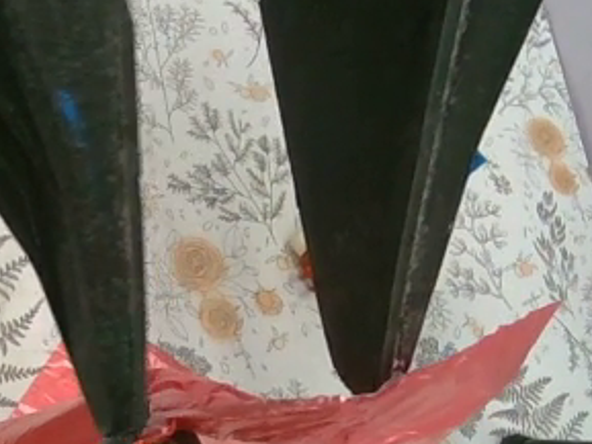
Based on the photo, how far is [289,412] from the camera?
0.429 ft

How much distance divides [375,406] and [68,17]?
8.4 centimetres

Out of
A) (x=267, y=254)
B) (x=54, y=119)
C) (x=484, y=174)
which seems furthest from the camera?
(x=484, y=174)

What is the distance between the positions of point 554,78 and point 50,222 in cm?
74.3

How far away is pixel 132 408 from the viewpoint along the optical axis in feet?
0.345

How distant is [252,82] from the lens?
633mm

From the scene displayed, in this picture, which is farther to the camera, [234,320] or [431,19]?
[234,320]

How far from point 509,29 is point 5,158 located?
0.222ft

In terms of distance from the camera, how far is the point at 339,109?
0.423 ft

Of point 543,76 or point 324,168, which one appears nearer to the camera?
point 324,168

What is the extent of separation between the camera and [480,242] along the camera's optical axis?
25.87 inches

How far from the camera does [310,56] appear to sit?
0.135m

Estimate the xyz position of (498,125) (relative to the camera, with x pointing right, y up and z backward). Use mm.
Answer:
(166, 78, -726)

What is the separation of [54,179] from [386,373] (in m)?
0.061

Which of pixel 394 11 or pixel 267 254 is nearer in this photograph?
pixel 394 11

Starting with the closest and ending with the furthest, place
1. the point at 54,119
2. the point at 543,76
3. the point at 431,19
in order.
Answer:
1. the point at 54,119
2. the point at 431,19
3. the point at 543,76

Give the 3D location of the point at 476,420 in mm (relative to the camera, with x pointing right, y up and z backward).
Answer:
(125, -140, -580)

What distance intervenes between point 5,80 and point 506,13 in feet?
0.206

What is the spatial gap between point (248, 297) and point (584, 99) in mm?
394

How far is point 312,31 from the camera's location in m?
0.134

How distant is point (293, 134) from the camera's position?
0.142 m

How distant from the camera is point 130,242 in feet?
0.315

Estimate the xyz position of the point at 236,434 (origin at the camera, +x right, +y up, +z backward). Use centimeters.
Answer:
(-1.0, -3.5, -12.8)
